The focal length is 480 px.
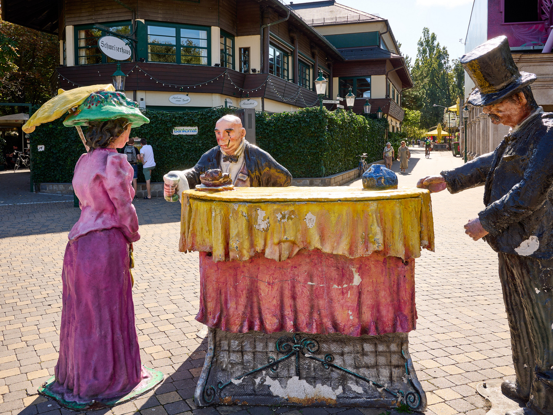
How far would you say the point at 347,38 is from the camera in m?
34.2

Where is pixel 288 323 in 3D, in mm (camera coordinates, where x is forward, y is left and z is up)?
(3150, -77, -760)

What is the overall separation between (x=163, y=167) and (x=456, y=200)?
914 centimetres

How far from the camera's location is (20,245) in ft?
26.4

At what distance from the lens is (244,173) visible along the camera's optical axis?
13.0 feet

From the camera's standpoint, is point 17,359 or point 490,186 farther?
point 17,359

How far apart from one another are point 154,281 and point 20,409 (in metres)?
2.94

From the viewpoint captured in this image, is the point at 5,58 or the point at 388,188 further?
the point at 5,58

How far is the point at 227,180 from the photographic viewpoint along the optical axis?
3337 millimetres

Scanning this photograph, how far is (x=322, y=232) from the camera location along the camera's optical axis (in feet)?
9.44

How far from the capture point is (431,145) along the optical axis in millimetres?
56608

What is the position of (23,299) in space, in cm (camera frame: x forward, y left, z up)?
(523, 275, -100)

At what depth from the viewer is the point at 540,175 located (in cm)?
247

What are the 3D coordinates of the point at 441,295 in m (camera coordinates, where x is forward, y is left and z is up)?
(5.39, -1.86, -0.99)

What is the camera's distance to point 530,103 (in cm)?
270

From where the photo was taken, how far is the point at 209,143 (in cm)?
1540

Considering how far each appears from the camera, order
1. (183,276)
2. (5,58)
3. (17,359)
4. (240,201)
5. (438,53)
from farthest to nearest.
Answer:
(438,53) → (5,58) → (183,276) → (17,359) → (240,201)

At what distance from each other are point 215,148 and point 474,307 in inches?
122

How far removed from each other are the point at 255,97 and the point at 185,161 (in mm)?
5986

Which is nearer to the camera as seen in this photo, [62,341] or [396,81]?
[62,341]

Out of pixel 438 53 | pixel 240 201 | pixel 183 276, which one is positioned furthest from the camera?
pixel 438 53

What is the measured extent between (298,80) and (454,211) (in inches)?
545

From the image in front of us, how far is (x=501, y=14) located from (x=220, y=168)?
20757mm
